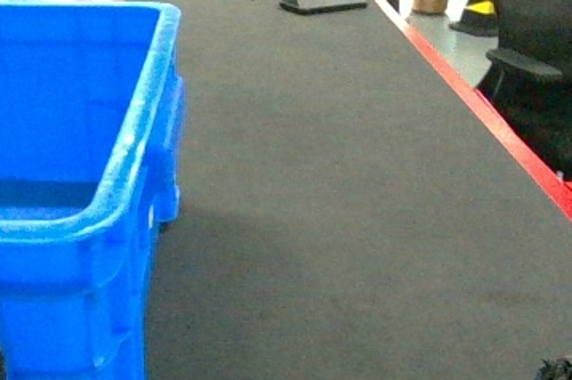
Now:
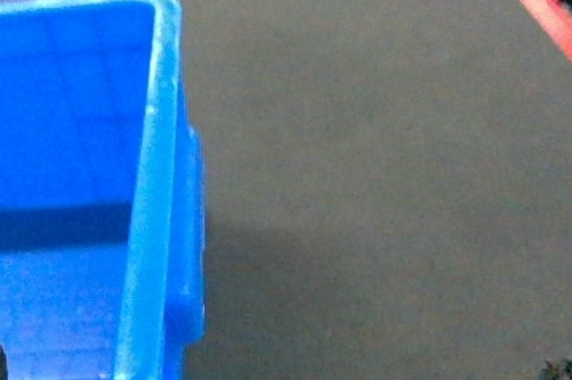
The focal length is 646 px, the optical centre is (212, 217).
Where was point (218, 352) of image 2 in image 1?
[179, 284]
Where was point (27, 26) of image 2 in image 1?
[62, 16]
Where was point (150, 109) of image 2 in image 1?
[151, 54]
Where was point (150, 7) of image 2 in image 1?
[158, 12]
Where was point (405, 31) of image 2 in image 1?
[360, 104]
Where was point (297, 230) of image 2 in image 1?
[255, 216]
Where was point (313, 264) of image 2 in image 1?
[265, 238]
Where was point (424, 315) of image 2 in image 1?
[350, 274]
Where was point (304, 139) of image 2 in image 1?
[267, 163]
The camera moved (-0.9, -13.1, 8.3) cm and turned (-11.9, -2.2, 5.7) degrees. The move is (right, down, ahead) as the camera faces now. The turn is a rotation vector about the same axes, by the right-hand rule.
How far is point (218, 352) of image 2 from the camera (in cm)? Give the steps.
Same point in image 1: (179, 284)
Lens distortion: small
Corrected for the turn = (179, 284) rotated by (11.9, 2.2, -5.7) degrees = (204, 151)
Disparity in y = 151 - 352 = -201 px
Pixels from centre = 151 - 217 = -66 px
Depth = (focal length · move down - pixels from centre · move ahead) / disparity = (646 · (-13.1) - (-66) · 8.3) / (-201) = (-8462.6 - (-547.8)) / (-201) = -7914.8 / (-201) = 39.4 cm
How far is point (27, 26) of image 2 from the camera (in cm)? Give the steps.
Same point in image 1: (62, 16)
Lens distortion: small
Corrected for the turn = (62, 16) rotated by (11.9, 2.2, -5.7) degrees = (48, -124)
Disparity in y = -124 - 26 = -150 px
Pixels from centre = -124 - 217 = -341 px
Depth = (focal length · move down - pixels from centre · move ahead) / disparity = (646 · (-13.1) - (-341) · 8.3) / (-150) = (-8462.6 - (-2830.3)) / (-150) = -5632.3 / (-150) = 37.5 cm
